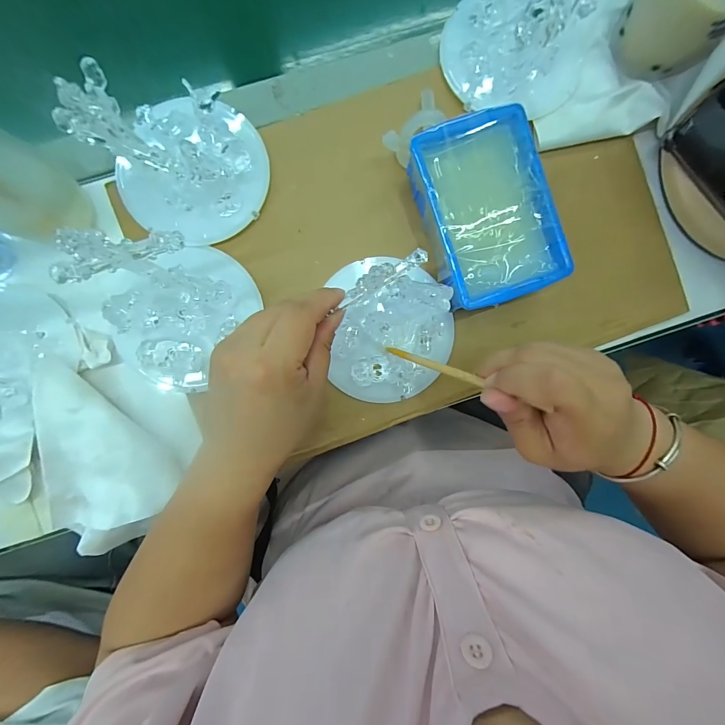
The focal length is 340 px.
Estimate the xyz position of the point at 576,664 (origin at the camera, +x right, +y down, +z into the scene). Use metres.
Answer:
(0.104, 0.147, 0.166)

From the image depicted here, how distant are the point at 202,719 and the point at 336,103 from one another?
45.1 cm

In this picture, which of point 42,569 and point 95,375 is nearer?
point 95,375

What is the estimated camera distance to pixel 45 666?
42.8 centimetres

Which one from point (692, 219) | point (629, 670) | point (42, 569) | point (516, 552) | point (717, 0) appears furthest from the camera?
point (42, 569)

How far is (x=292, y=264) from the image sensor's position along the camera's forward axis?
1.033 feet

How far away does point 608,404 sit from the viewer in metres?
0.173

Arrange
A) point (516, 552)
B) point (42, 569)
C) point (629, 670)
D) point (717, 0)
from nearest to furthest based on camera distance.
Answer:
point (629, 670), point (516, 552), point (717, 0), point (42, 569)

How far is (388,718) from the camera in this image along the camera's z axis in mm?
154

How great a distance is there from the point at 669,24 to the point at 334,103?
0.920ft

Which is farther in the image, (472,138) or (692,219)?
(692,219)

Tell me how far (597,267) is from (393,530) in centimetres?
31.1

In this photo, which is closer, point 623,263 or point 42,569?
point 623,263

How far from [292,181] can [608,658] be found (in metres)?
0.390

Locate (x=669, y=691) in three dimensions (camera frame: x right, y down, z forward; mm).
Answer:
(140, 149, 155)

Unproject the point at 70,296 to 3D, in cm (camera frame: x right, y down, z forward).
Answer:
(-26.4, -6.0, 30.7)

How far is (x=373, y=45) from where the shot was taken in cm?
32.3

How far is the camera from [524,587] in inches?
7.63

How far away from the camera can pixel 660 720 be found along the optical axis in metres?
0.149

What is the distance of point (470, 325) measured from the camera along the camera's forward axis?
328mm

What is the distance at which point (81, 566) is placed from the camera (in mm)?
484

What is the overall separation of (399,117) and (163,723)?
1.493 ft

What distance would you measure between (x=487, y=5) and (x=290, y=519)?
1.776 feet
